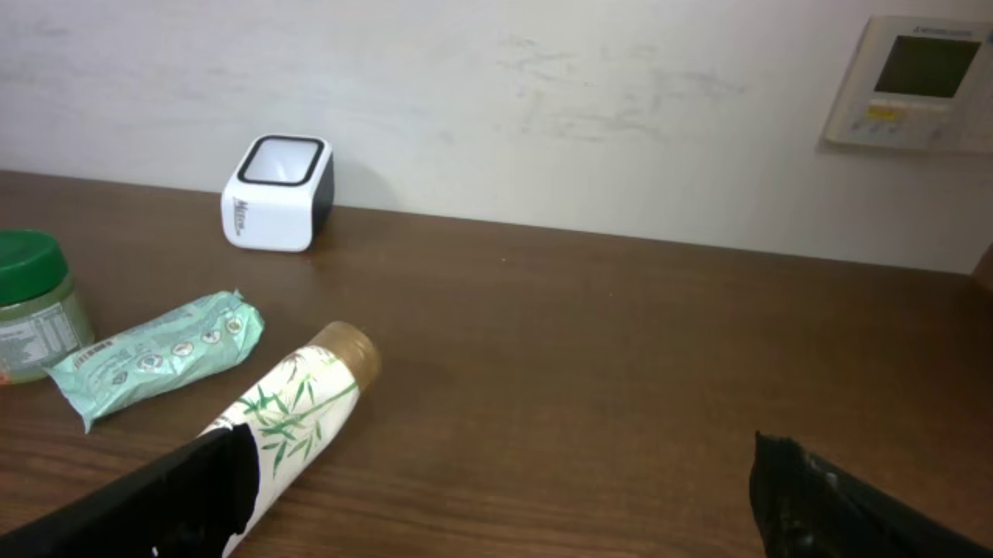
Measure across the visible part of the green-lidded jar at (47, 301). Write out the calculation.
Physical size ≈ 8.6 cm
Opposite edges: (47, 234), (47, 365)
Size in pixels = 365 − 234 = 131 px
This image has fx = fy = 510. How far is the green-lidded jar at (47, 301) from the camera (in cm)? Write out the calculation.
Distance from the camera = focal length × physical size / size in pixels = 510 × 8.6 / 131 = 33.5 cm
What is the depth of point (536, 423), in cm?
33.9
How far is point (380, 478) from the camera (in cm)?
29.0
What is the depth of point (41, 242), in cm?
32.6
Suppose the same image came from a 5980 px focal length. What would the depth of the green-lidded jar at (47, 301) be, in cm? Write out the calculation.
Distance from the camera = focal length × physical size / size in pixels = 5980 × 8.6 / 131 = 392.6 cm
